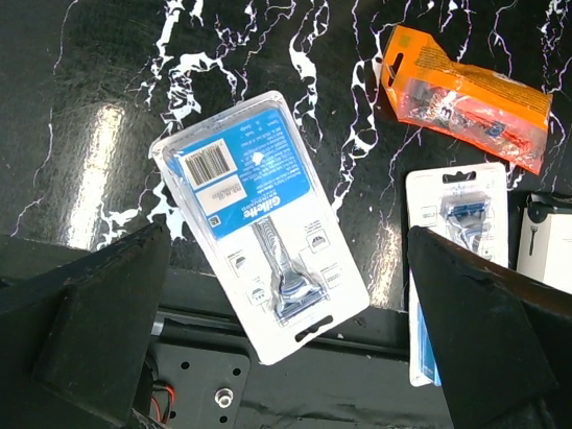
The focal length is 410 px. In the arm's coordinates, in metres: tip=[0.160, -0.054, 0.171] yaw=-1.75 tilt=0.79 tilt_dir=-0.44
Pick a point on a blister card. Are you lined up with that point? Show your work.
Blister card: at (238, 172)
Going straight down, the gripper lands at: (240, 187)
Gap right in the picture ≈ -0.002 m
Gap up in the picture ≈ 0.010 m
Picture right, in the arm's axes = (cos(yaw), sin(yaw)) = (cos(-1.75), sin(-1.75)) = (-0.178, -0.984)
Picture up, in the arm's axes = (-sin(yaw), cos(yaw)) = (0.984, -0.178)
Move = gap right × picture right + gap up × picture up = -0.002 × (-0.178, -0.984) + 0.010 × (0.984, -0.178) = (0.010, 0.000) m
Target = tip + move = (0.160, -0.054) + (0.010, 0.000) = (0.170, -0.054) m
Length of the move = √(0.010² + 0.000²) = 0.010 m
Lined up (within 0.02 m)? 0.010 < 0.02, so yes
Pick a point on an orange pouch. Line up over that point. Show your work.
Orange pouch: at (473, 104)
Going straight down, the gripper lands at: (240, 187)
Gap right in the picture ≈ 0.185 m
Gap up in the picture ≈ 0.064 m
Picture right, in the arm's axes = (cos(yaw), sin(yaw)) = (cos(-1.75), sin(-1.75)) = (-0.178, -0.984)
Picture up, in the arm's axes = (-sin(yaw), cos(yaw)) = (0.984, -0.178)
Move = gap right × picture right + gap up × picture up = 0.185 × (-0.178, -0.984) + 0.064 × (0.984, -0.178) = (0.030, -0.193) m
Target = tip + move = (0.160, -0.054) + (0.030, -0.193) = (0.190, -0.247) m
Length of the move = √(0.030² + (-0.193)²) = 0.195 m
Lined up before moving (within 0.02 m)? 0.195 ≥ 0.02, so no
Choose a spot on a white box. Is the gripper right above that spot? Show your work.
White box: at (561, 231)
Going straight down, the gripper lands at: (240, 187)
Gap right in the picture ≈ 0.276 m
Gap up in the picture ≈ -0.042 m
Picture right, in the arm's axes = (cos(yaw), sin(yaw)) = (cos(-1.75), sin(-1.75)) = (-0.178, -0.984)
Picture up, in the arm's axes = (-sin(yaw), cos(yaw)) = (0.984, -0.178)
Move = gap right × picture right + gap up × picture up = 0.276 × (-0.178, -0.984) + (-0.042) × (0.984, -0.178) = (-0.090, -0.264) m
Target = tip + move = (0.160, -0.054) + (-0.090, -0.264) = (0.070, -0.318) m
Length of the move = √((-0.090)² + (-0.264)²) = 0.279 m
Lined up (within 0.02 m)? 0.279 ≥ 0.02, so no
